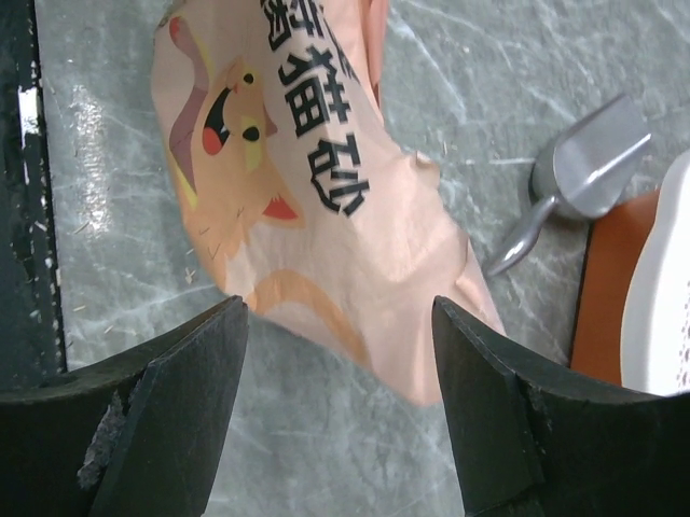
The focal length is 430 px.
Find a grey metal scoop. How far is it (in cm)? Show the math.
Position in the image: (583, 171)
Endpoints: (538, 156), (580, 219)
Size in the image = √((580 − 538)² + (219 − 156)²) = 76 px
Real size ≈ 6.5 cm
Distance from the camera = focal length × real size / size in the image = 430 × 6.5 / 76 = 36.8 cm
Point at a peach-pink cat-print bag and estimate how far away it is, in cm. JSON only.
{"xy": [315, 221], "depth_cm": 16.6}
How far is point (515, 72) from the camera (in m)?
0.387
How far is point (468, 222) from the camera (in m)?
0.362
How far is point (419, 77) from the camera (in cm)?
35.4
